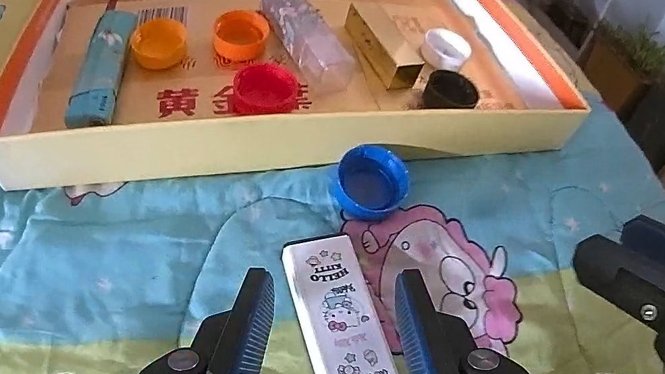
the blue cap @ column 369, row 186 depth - 17.5cm
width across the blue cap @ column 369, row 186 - 3.0cm
